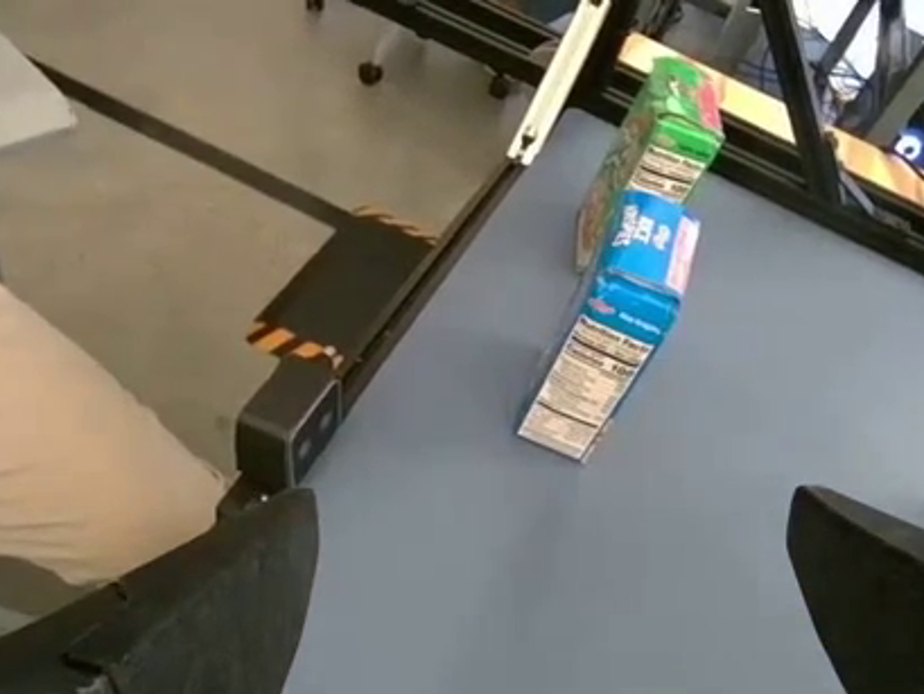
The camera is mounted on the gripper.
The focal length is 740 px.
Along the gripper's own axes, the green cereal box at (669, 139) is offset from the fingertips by 8.5 cm right, 5.3 cm up and 34.3 cm forward.
